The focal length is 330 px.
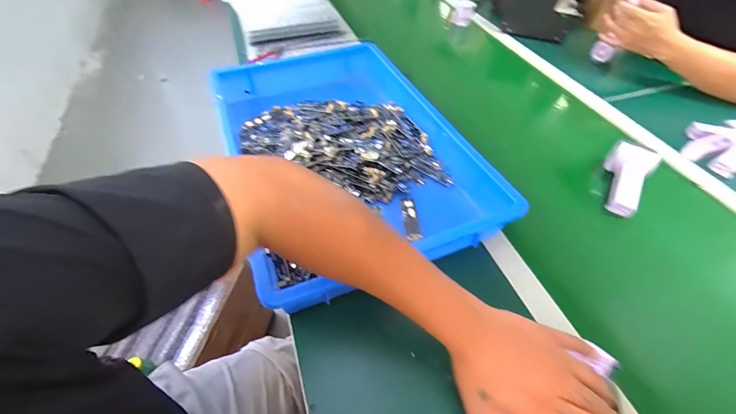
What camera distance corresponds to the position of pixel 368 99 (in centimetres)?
86.0

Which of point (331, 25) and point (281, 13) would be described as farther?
point (281, 13)

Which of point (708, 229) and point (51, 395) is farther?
point (708, 229)

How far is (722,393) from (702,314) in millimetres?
170

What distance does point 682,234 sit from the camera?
86.4 centimetres

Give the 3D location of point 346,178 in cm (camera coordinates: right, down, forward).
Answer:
(-3.6, -4.7, 53.3)

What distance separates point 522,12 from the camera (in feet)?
3.114

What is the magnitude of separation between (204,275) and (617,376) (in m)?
1.113

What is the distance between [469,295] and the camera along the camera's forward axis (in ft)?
1.091

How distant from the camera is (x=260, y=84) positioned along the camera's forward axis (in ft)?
2.333

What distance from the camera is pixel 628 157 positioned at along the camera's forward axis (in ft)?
1.852

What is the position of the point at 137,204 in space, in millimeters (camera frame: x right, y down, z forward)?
(-157, -2, 221)

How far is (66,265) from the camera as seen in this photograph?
0.182 metres

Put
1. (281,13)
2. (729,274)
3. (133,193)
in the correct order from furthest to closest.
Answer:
(281,13) → (729,274) → (133,193)

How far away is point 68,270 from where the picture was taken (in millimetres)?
183

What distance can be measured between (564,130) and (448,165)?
729 millimetres

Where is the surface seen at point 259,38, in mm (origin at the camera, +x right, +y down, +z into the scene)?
(-287, -445, 862)

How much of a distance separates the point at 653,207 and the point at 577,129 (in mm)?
311

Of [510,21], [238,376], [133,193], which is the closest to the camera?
[133,193]

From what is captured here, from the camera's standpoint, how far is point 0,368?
0.157 meters

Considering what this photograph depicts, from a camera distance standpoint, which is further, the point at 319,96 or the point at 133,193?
the point at 319,96

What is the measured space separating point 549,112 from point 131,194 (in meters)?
1.218

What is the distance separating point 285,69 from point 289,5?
0.788 meters
